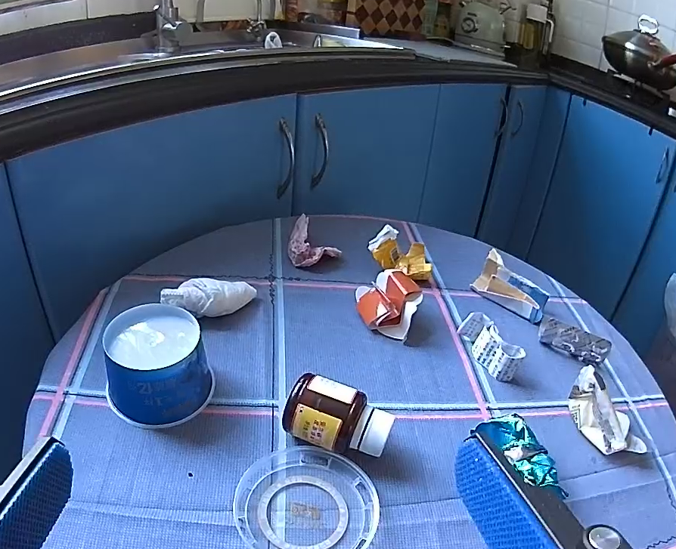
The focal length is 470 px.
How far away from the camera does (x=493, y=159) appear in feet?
3.869

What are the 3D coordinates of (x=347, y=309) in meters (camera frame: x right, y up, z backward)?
(0.009, -0.033, -0.439)

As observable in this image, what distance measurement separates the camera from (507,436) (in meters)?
0.304

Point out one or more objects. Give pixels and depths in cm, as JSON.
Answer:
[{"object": "round worktop", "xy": [150, 547], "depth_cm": 22.3}, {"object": "brown bottle", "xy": [335, 414], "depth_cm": 28.4}]

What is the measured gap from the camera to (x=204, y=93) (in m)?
0.479

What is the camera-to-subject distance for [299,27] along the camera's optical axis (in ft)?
3.435

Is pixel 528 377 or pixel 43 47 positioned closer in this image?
pixel 528 377

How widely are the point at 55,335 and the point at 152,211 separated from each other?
0.183 m

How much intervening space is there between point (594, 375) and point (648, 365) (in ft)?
3.766

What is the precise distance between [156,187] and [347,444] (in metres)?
0.350

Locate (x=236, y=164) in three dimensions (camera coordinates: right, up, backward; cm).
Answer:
(-12.2, 13.8, -55.7)

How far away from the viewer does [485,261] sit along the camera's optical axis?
1.643 ft

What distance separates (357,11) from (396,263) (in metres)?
0.937

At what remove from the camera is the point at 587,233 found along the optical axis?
1.389 metres

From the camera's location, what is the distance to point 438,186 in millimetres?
998

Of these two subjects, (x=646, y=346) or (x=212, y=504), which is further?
(x=646, y=346)

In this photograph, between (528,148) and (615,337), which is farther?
(528,148)

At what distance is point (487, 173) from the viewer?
118.6 cm
